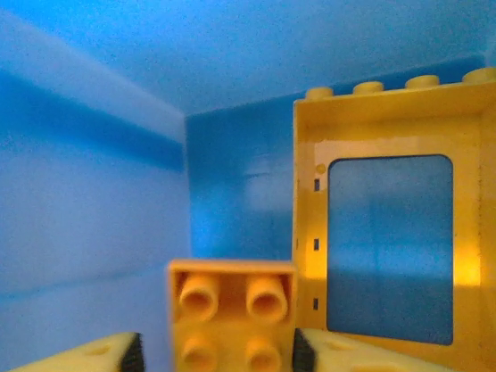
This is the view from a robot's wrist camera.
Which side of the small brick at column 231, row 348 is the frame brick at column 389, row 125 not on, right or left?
Left.
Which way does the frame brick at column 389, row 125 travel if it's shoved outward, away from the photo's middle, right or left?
Right.
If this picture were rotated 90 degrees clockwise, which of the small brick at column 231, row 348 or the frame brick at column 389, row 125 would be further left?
The small brick.
